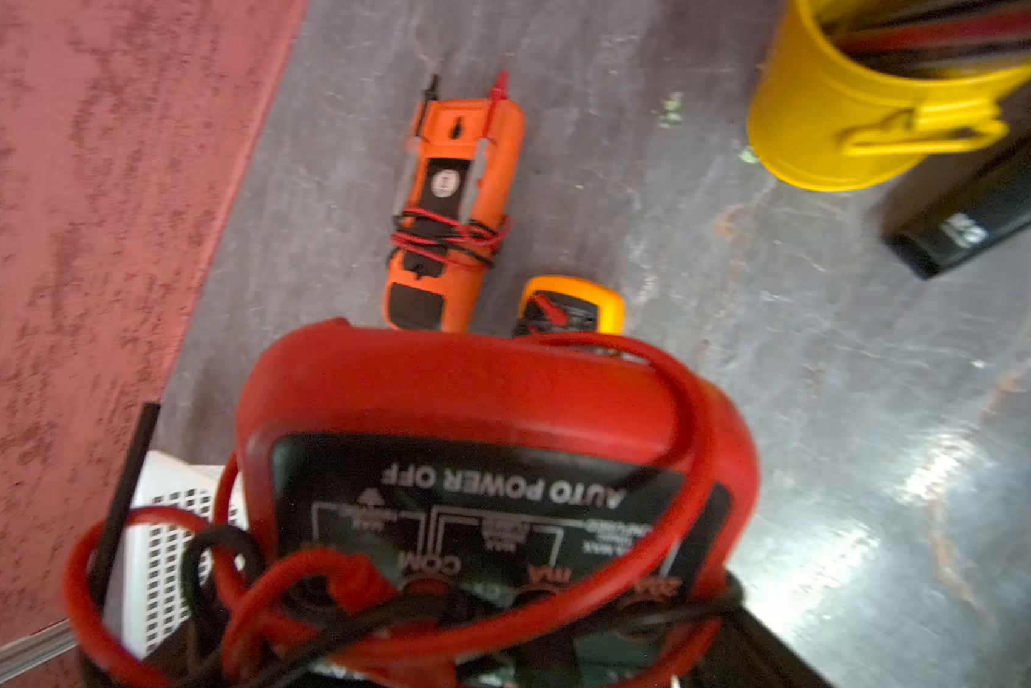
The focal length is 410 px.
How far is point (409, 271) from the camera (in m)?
0.313
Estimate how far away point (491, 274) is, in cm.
33.3
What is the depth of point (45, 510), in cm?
56.4
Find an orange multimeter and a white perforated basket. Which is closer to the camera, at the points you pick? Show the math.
Orange multimeter: pixel (469, 132), depth ≈ 29.6 cm
White perforated basket: pixel (146, 603), depth ≈ 39.6 cm
Compare the depths: 29.6 < 39.6
Closer to the camera: orange multimeter
